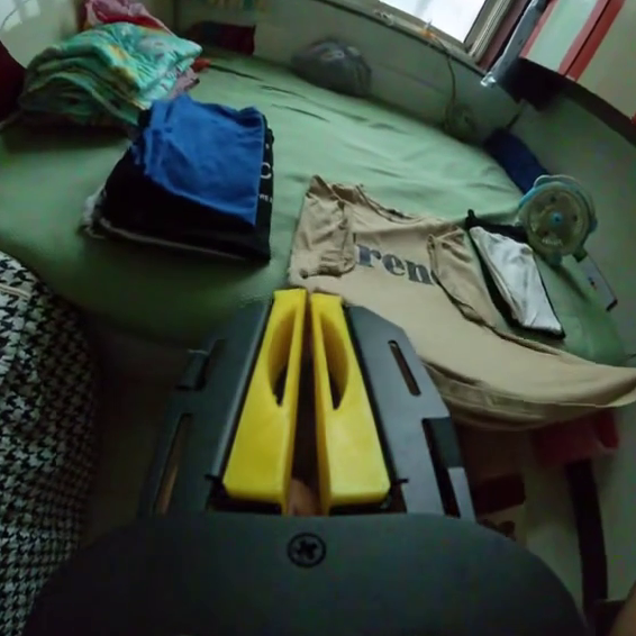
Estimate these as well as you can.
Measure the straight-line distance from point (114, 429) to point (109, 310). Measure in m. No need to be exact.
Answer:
0.6 m
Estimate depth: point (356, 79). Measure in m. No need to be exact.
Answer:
1.8 m
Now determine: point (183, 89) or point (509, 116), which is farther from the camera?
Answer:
point (509, 116)
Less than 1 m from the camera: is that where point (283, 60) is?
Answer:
no
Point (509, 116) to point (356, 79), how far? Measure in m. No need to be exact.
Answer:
1.5 m
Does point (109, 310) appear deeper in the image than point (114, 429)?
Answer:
no
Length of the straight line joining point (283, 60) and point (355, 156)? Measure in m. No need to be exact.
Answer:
1.4 m
